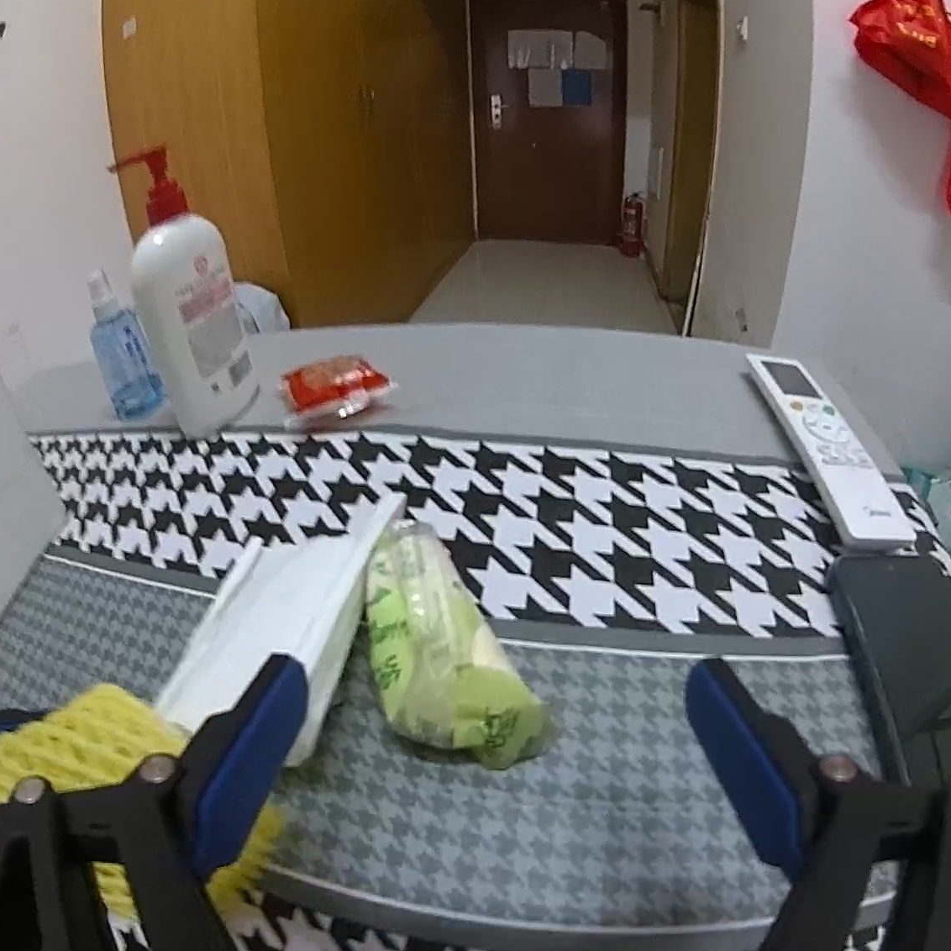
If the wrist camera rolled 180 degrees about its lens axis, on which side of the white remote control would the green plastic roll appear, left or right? right
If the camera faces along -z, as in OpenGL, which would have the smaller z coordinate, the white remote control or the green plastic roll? the white remote control
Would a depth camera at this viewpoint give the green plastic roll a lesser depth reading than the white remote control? yes
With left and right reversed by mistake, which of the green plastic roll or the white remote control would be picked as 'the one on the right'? the green plastic roll
